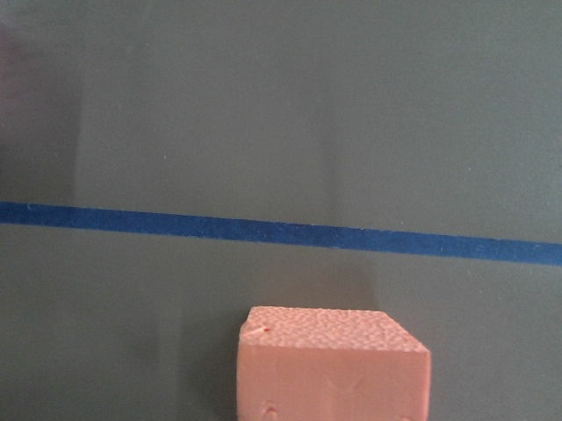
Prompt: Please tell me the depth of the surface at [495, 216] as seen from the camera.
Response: about 18.7 cm

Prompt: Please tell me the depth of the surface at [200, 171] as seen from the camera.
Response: about 19.0 cm

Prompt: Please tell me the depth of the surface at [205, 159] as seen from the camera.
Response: about 19.0 cm

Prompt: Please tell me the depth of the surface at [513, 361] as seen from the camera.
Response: about 18.4 cm

